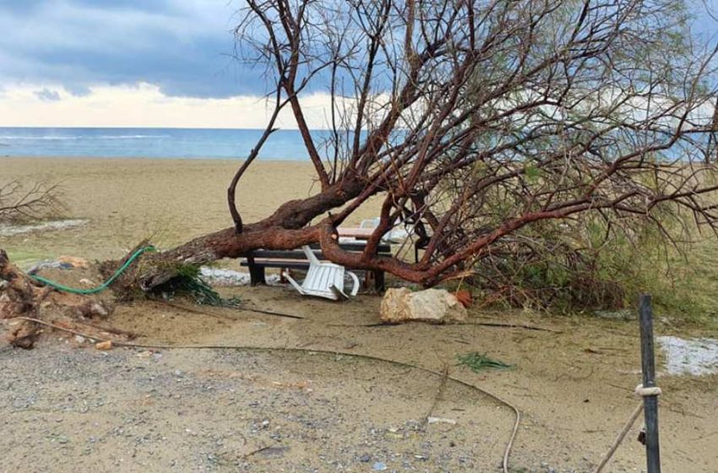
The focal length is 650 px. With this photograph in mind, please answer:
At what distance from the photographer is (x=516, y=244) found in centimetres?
549

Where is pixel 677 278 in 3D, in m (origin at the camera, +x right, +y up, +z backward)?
(3.04, -0.40, -6.23)

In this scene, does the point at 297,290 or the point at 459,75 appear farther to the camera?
the point at 297,290

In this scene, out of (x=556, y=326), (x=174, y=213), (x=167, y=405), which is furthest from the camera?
(x=174, y=213)

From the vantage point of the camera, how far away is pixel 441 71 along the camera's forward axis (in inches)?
201

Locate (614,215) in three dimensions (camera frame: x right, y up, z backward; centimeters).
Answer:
(208, 17, -529)

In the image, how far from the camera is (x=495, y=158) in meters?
5.33

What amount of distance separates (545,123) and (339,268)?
2.33 meters

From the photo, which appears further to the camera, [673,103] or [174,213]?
[174,213]

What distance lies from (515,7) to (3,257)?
412 cm

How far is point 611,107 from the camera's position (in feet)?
15.4

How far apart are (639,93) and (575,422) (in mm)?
2466

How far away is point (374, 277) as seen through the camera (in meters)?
6.53

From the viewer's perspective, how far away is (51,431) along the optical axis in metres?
3.27

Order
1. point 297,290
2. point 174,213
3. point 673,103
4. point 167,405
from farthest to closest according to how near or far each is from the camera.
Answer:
1. point 174,213
2. point 297,290
3. point 673,103
4. point 167,405

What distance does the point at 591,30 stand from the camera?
4.89m

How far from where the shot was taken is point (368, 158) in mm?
5789

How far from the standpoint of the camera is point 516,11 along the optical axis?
15.2ft

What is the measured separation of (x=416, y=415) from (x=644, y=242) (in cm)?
288

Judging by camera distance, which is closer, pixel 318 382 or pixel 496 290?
pixel 318 382

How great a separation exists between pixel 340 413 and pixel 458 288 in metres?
2.13

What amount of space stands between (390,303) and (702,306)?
9.65 feet

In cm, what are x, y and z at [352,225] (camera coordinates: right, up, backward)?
(-11, 19, -1087)
